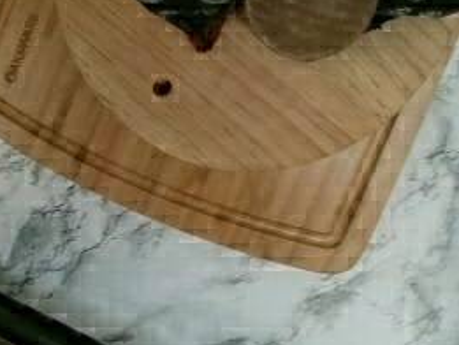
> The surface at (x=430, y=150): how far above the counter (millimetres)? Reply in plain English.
Measured up from the counter, the surface at (x=430, y=150) is at 0 millimetres.
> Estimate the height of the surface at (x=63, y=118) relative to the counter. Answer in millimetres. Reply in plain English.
The surface at (x=63, y=118) is 20 millimetres above the counter.
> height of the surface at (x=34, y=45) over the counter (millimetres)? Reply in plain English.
Measured up from the counter, the surface at (x=34, y=45) is at 20 millimetres.
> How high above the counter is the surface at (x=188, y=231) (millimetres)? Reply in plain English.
The surface at (x=188, y=231) is 19 millimetres above the counter.
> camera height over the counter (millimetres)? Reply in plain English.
The camera is 368 millimetres above the counter.
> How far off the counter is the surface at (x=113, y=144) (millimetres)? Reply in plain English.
Relative to the counter, the height of the surface at (x=113, y=144) is 20 millimetres.
